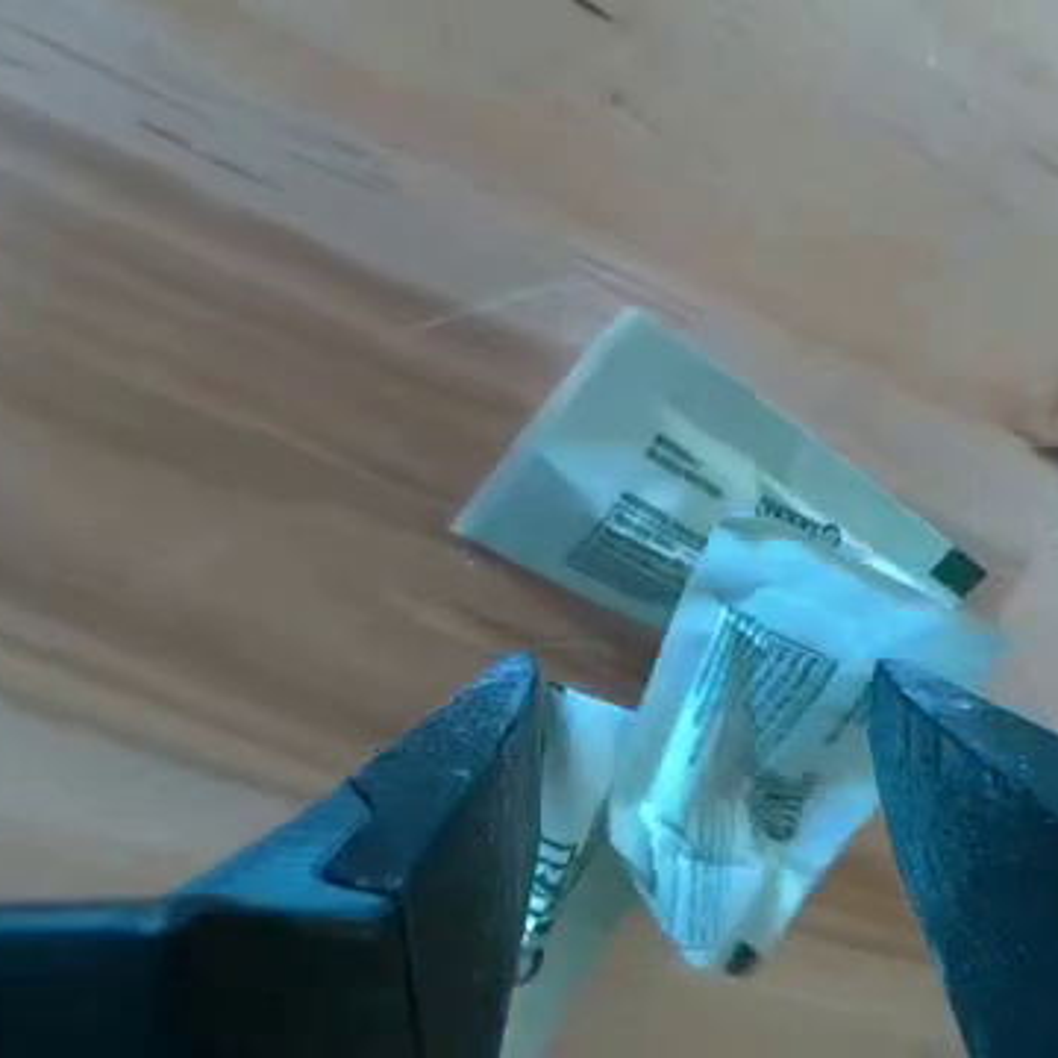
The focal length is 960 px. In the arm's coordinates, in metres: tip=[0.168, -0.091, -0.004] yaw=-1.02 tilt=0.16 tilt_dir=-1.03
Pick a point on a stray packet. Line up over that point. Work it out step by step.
Stray packet: at (656, 454)
Where the gripper would land: (720, 696)
Offset right in the picture ≈ -0.005 m
Offset up in the picture ≈ 0.026 m
Picture right, in the arm's axes = (cos(yaw), sin(yaw)) = (cos(-1.02), sin(-1.02)) = (0.523, -0.852)
Picture up, in the arm's axes = (-sin(yaw), cos(yaw)) = (0.852, 0.523)
Move = offset right × picture right + offset up × picture up = -0.005 × (0.523, -0.852) + 0.026 × (0.852, 0.523) = (0.020, 0.018) m
Goal = tip + move = (0.168, -0.091) + (0.020, 0.018) = (0.188, -0.073) m
Length of the move = √(0.020² + 0.018²) = 0.027 m
Lined up before moving (within 0.02 m)? 0.027 ≥ 0.02, so no
